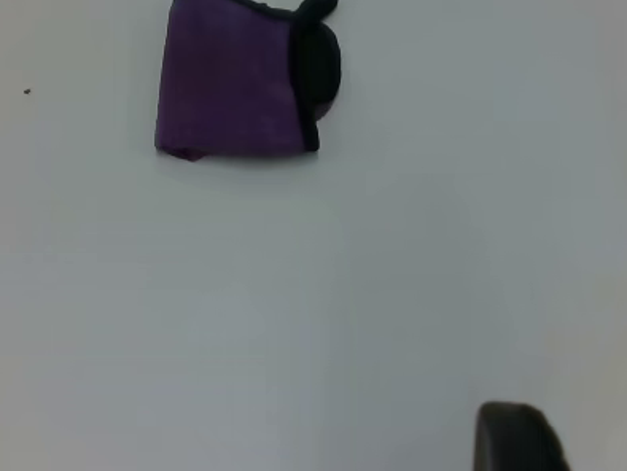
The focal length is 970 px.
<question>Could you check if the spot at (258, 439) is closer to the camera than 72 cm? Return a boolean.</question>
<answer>true</answer>
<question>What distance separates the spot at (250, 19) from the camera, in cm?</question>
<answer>59.9 cm</answer>
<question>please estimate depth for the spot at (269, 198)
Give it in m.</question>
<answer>0.558 m</answer>
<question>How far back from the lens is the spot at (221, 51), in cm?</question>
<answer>57.9 cm</answer>
